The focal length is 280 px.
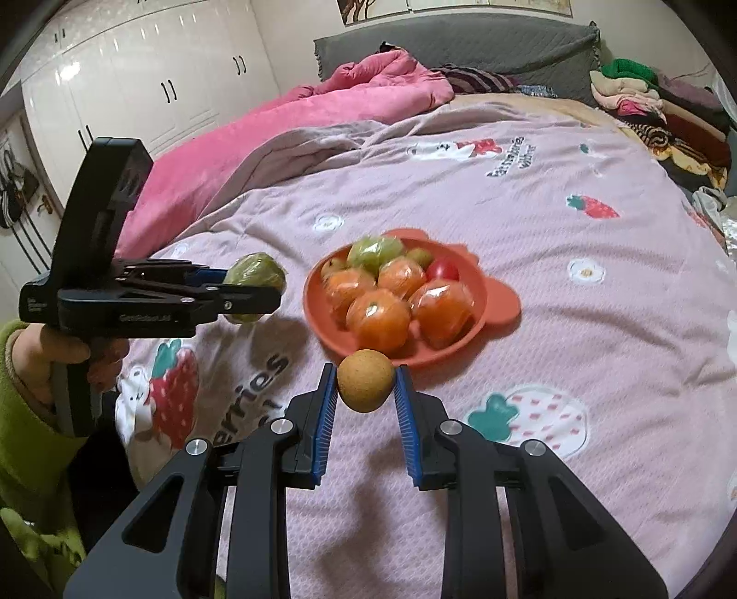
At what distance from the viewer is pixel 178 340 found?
0.793ft

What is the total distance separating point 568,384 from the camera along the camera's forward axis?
13.4 centimetres

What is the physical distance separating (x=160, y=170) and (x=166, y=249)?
0.627 ft

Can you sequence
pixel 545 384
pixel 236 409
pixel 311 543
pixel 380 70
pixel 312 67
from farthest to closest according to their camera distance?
pixel 312 67 > pixel 380 70 > pixel 236 409 > pixel 545 384 > pixel 311 543

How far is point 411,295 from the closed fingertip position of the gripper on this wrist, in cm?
8.6

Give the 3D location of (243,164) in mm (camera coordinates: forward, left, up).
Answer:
(392, 200, 227)

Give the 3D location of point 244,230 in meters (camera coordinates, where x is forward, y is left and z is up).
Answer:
(0.356, 0.167, 0.101)

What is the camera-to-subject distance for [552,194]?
272 millimetres

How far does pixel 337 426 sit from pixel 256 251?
24.1 cm

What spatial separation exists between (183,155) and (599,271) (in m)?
0.69

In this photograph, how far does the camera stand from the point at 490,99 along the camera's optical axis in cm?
94.4

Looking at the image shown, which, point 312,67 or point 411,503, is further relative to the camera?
point 312,67

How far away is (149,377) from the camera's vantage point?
224mm

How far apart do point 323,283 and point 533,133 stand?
1.939 feet

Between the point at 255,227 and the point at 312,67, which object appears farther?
the point at 312,67

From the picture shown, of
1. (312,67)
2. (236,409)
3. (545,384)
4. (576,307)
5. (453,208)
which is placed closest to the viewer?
(545,384)

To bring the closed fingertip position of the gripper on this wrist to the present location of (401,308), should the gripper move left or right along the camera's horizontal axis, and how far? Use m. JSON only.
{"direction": "right", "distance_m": 0.021}

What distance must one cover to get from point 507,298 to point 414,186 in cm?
21.1

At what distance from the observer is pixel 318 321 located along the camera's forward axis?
19.7 centimetres

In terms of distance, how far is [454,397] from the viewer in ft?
0.50

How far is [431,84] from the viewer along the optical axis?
98.4 centimetres

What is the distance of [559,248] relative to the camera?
204mm

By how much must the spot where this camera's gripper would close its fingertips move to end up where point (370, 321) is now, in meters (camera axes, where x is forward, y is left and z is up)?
(0.043, -0.002, 0.026)

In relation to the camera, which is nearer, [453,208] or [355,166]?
[453,208]

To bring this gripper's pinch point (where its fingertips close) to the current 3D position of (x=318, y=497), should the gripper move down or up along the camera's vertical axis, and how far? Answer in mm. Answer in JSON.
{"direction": "down", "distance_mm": 72}

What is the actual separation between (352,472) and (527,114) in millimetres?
895

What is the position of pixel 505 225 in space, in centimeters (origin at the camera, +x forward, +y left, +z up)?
(24.6, -13.7, 7.7)
